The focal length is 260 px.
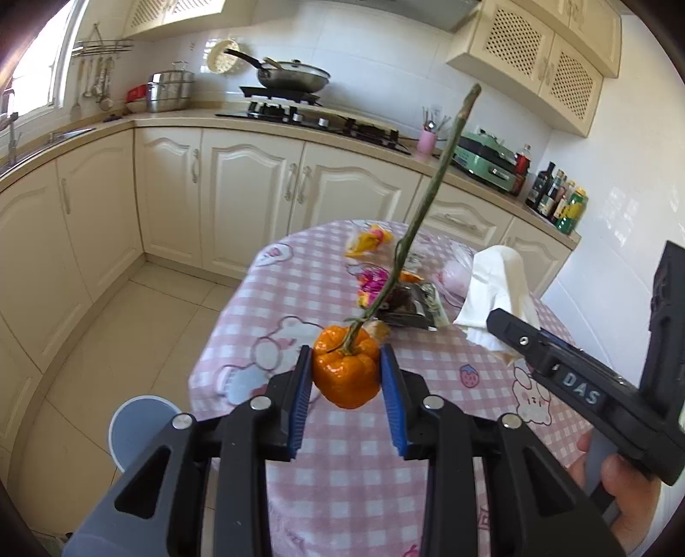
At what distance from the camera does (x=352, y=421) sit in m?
0.183

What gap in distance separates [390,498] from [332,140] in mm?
873

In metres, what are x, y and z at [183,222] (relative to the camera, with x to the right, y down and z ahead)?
(-0.712, -0.283, 0.983)

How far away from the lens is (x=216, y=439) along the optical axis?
6.3 cm

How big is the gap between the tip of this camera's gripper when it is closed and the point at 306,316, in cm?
13.1

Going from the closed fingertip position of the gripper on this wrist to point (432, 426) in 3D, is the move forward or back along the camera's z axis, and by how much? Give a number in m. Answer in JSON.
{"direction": "back", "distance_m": 0.061}

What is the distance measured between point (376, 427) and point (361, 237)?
0.773 ft

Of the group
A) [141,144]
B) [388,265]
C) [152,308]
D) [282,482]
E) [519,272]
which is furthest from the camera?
[152,308]

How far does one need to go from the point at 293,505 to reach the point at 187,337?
39.94 inches

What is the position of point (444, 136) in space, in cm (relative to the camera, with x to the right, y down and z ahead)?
(51.6, -77.2, 113.0)

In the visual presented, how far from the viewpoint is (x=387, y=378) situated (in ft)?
0.321

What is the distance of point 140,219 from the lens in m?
0.981

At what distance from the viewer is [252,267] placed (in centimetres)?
30.2

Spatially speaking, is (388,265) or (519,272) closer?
(519,272)

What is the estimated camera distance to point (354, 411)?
0.623 ft

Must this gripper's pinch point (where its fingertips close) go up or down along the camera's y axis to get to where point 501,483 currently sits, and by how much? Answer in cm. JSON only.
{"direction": "down", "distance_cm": 1.7}

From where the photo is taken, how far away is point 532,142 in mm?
1060

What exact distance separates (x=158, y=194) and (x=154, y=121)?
333 mm

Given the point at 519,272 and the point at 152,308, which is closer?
the point at 519,272

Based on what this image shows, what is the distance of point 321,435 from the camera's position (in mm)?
168

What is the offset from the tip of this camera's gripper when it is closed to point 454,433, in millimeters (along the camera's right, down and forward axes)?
(31, 6, -70)

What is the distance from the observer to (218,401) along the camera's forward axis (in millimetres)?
177

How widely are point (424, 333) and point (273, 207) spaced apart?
80.8 cm

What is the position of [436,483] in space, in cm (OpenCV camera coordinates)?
(2.1, 4.6, 4.6)

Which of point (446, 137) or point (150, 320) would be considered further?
point (446, 137)

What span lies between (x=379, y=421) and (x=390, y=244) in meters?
0.268

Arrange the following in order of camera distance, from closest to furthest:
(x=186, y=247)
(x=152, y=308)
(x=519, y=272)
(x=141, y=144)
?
1. (x=519, y=272)
2. (x=141, y=144)
3. (x=152, y=308)
4. (x=186, y=247)
